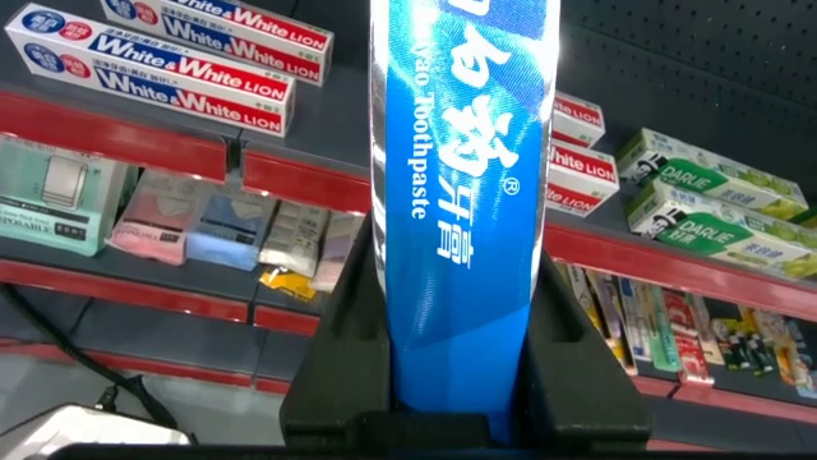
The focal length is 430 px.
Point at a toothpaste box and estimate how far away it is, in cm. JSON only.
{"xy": [78, 51], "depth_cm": 34.0}
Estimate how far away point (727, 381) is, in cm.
92.0
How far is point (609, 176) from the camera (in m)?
0.406
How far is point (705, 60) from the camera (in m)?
0.589
